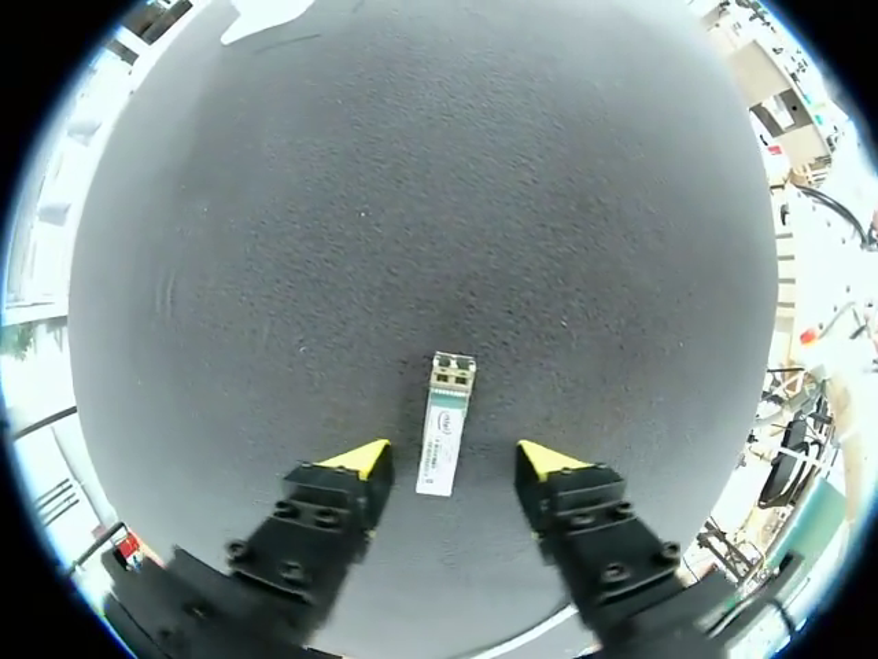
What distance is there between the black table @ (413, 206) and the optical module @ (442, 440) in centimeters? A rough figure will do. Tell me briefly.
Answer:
approx 8 cm
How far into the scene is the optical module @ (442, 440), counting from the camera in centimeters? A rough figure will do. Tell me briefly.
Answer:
Looks like 10 cm.
